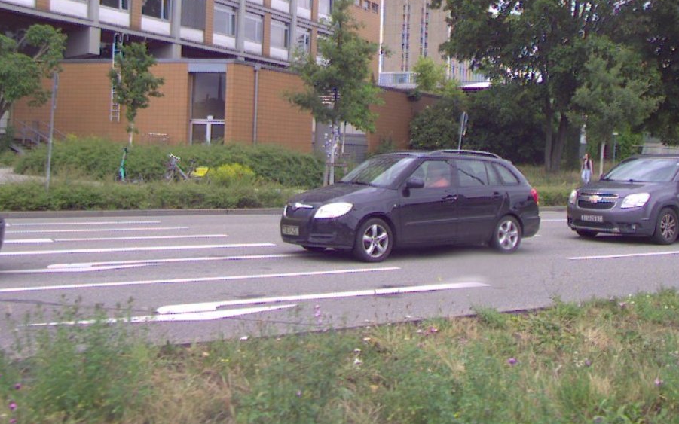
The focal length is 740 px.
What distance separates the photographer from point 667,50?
124 ft

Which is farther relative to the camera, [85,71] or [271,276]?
[85,71]

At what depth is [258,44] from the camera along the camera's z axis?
2155 inches

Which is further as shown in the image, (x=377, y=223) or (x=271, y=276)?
(x=377, y=223)

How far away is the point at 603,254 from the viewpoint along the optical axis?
1086 centimetres

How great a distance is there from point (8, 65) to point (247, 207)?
1886cm

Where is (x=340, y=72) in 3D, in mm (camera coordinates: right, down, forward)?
(-6, -3593, 19678)

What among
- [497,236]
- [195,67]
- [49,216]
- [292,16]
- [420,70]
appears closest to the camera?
[497,236]

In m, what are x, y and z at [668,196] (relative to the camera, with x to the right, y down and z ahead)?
(5.90, -0.30, 13.80)

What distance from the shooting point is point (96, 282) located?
7230 millimetres

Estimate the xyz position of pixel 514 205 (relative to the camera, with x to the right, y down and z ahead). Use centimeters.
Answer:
(260, -11, 1139)

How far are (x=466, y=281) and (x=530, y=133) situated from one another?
43.5 m

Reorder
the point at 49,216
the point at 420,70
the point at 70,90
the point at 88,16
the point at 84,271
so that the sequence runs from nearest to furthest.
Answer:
the point at 84,271 → the point at 49,216 → the point at 70,90 → the point at 88,16 → the point at 420,70

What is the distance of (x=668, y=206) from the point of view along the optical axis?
1381 cm

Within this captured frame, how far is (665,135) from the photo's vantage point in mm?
42942

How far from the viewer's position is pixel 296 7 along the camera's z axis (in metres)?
58.9

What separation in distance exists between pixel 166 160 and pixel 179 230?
478 inches

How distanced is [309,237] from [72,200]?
872 centimetres

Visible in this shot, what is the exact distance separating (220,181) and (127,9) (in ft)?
92.7

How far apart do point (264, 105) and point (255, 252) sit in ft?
84.6

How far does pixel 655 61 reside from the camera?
39.1 m

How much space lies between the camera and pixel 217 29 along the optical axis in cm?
5034

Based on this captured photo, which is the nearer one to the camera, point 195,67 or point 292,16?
point 195,67
